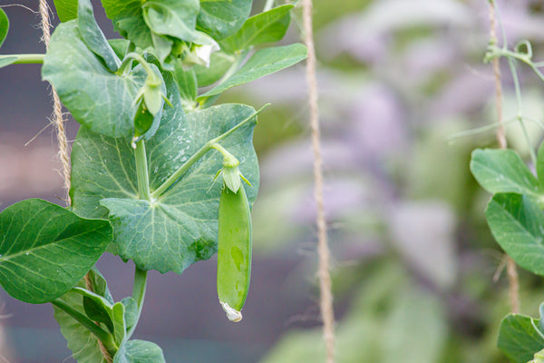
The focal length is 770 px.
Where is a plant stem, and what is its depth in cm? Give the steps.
Pixel: (199, 155)
Opposite edges: (151, 195), (269, 103)
Span in pixels = √((269 - 151)² + (195 - 103)²) = 150 px
Real span ≈ 6.5 cm
Depth = focal length × real span / span in pixels = 770 × 6.5 / 150 = 33.4 cm
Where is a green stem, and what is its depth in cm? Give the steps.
Pixel: (142, 196)
Opposite edges: (128, 338), (142, 140)
Span in pixels = √((142 - 128)² + (338 - 140)²) = 198 px
Real span ≈ 8.8 cm
Depth = focal length × real span / span in pixels = 770 × 8.8 / 198 = 34.2 cm
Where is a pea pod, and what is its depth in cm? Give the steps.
Pixel: (234, 250)
Opposite edges: (232, 319), (234, 192)
Span in pixels = √((234 - 232)² + (319 - 192)²) = 127 px
Real span ≈ 5.3 cm
Depth = focal length × real span / span in pixels = 770 × 5.3 / 127 = 32.1 cm
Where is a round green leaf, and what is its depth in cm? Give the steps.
Pixel: (181, 203)
Opposite edges: (87, 216), (254, 123)
Span in pixels = √((254 - 87)² + (216 - 123)²) = 191 px
Real span ≈ 8.6 cm
Depth = focal length × real span / span in pixels = 770 × 8.6 / 191 = 34.7 cm
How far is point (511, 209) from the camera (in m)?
0.399
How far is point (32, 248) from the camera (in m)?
0.322
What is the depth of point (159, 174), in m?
0.356
